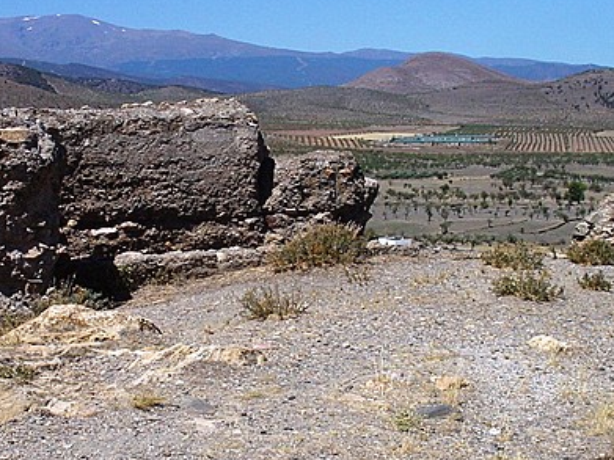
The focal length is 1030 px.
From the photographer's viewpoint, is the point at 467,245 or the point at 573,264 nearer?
the point at 573,264

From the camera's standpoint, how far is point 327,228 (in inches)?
422

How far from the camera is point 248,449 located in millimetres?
5295

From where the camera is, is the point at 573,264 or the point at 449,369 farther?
the point at 573,264

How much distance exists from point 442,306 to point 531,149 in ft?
185

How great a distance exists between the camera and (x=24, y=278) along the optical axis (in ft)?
30.0

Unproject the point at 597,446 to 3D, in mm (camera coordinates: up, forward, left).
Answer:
(-1114, 5365, -1487)

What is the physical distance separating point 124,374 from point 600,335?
11.4ft

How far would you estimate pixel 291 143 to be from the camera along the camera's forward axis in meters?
50.9

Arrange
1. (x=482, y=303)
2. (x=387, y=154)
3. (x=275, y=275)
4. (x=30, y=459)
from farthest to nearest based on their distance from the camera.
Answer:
(x=387, y=154) → (x=275, y=275) → (x=482, y=303) → (x=30, y=459)

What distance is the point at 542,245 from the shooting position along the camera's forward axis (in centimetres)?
1299

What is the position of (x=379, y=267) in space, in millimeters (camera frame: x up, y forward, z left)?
(-379, 10375, -715)

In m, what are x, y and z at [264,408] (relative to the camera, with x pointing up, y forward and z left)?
(-1.04, 5.99, 0.25)

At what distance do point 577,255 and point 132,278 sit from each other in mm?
4550

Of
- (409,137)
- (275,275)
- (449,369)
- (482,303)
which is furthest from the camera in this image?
(409,137)

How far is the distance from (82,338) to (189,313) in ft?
5.30

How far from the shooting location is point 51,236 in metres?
9.61

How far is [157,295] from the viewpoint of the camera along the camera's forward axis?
33.8 feet

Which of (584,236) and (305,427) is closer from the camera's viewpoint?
(305,427)

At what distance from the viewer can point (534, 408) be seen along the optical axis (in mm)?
6040

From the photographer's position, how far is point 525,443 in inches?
214

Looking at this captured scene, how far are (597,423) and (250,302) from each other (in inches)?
137

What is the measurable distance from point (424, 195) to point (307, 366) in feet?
93.3
